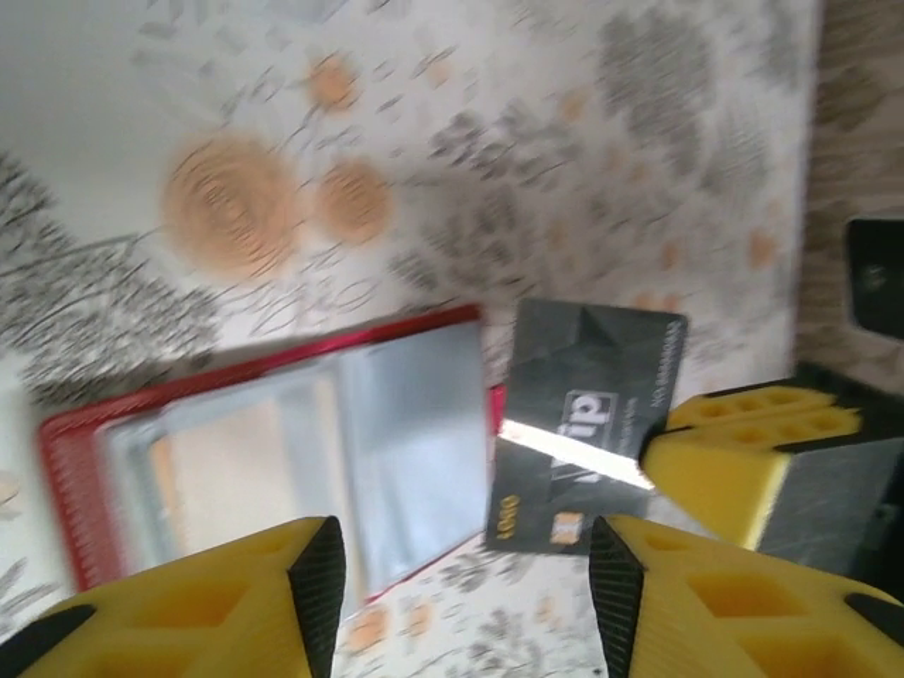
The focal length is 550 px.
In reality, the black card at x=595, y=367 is 4.6 centimeters wide.
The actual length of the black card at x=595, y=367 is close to 8.1 centimeters.
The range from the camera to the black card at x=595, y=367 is 16.7 centimeters.
